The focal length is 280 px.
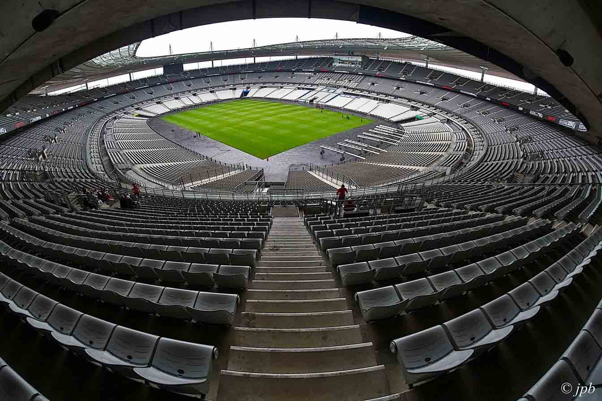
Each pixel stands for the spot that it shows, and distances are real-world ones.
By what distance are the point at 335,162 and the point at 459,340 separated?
95.2 feet

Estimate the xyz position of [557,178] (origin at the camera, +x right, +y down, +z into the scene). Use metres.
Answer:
(14.62, -1.23, 15.89)

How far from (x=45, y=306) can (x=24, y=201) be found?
14.1 metres

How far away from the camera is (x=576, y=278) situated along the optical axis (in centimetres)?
476

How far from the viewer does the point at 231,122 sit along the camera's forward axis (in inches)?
1837

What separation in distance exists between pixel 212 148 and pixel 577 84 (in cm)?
3498

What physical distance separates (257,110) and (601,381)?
54595 millimetres

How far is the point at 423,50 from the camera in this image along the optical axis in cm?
3584

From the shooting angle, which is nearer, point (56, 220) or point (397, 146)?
point (56, 220)

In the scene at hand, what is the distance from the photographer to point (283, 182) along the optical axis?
26.5m

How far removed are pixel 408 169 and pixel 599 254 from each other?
71.8 ft

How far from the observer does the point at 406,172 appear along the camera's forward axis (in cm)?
2556

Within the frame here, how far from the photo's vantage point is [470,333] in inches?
145

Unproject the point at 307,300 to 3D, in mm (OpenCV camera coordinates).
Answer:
(116, 1794, 4984)

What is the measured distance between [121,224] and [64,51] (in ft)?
18.8

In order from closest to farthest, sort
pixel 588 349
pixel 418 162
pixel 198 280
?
1. pixel 588 349
2. pixel 198 280
3. pixel 418 162

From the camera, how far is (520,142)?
2861 centimetres

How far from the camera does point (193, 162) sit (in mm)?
31281

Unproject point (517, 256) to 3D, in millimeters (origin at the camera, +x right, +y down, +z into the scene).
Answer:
(4496, 1153, 5785)

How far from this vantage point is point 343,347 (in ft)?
12.6

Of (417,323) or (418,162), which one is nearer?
(417,323)

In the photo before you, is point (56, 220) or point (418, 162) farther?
point (418, 162)

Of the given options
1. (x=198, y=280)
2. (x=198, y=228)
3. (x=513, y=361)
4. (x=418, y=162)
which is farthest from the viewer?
(x=418, y=162)
